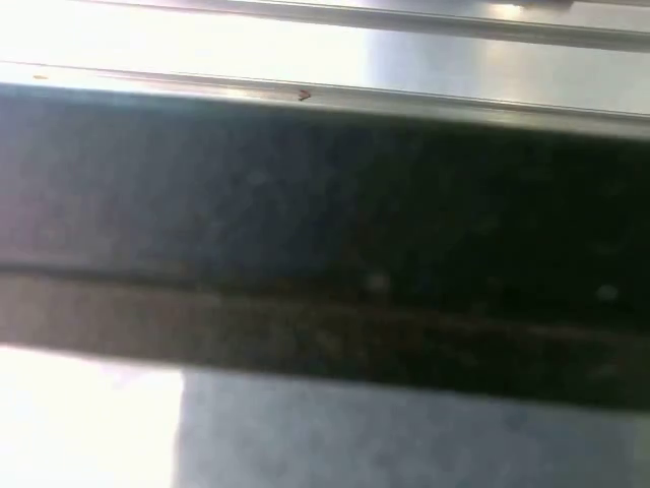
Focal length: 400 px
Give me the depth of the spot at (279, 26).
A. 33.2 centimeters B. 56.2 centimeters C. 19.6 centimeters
C
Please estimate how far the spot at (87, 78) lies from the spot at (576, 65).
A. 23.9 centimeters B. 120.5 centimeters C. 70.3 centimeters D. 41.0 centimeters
A
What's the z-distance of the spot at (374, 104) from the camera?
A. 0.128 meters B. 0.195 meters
B
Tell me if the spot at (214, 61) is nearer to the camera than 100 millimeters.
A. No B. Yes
A
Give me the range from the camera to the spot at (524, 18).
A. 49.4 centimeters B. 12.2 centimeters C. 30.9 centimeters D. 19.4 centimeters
D
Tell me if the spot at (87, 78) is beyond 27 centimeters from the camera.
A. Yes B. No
B
